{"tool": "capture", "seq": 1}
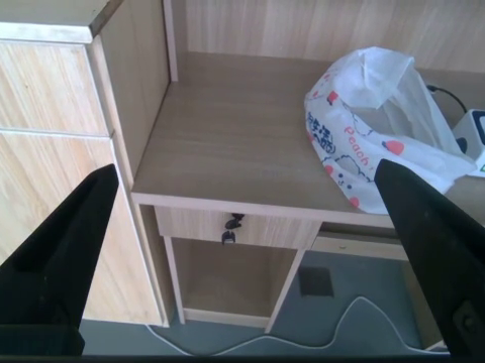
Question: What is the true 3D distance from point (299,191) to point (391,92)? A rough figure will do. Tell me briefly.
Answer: roughly 0.29 m

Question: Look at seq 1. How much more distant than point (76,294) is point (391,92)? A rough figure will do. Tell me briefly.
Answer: 0.56 m behind.

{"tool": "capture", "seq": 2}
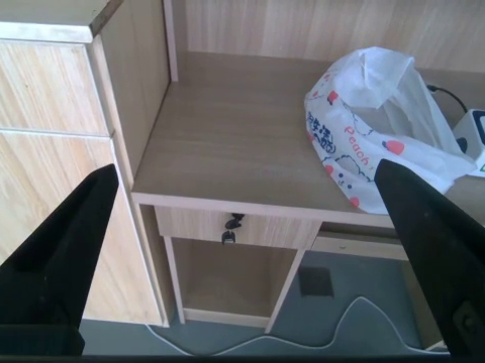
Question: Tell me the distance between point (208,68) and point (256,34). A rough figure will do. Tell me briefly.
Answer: Just about 0.13 m.

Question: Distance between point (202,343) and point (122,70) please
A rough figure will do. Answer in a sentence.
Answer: I get 0.84 m.

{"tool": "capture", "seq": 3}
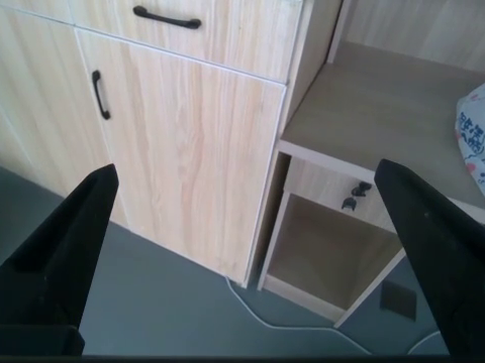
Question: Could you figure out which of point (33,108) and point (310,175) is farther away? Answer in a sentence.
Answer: Point (33,108), it's more distant.

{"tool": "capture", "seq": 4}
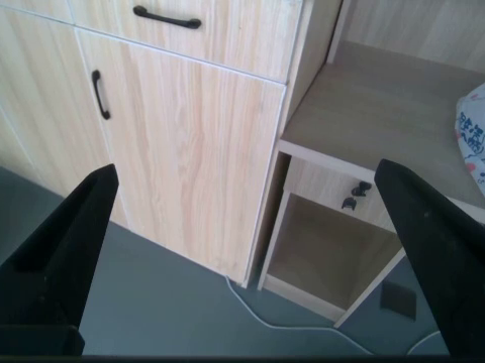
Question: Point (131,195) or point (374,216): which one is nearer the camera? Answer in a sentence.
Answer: That's point (374,216).

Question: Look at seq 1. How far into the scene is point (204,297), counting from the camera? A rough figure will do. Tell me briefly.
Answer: Somewhere near 0.95 m.

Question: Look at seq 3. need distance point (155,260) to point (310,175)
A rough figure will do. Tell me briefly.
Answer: 0.70 m

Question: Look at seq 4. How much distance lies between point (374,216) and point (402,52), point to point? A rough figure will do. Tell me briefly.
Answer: Approximately 0.44 m.

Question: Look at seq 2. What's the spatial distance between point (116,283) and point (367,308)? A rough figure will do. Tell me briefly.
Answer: About 0.78 m apart.

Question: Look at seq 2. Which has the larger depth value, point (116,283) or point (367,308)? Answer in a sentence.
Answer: The more distant is point (367,308).

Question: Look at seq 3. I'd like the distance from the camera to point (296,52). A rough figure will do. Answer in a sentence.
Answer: The depth is 0.50 m.

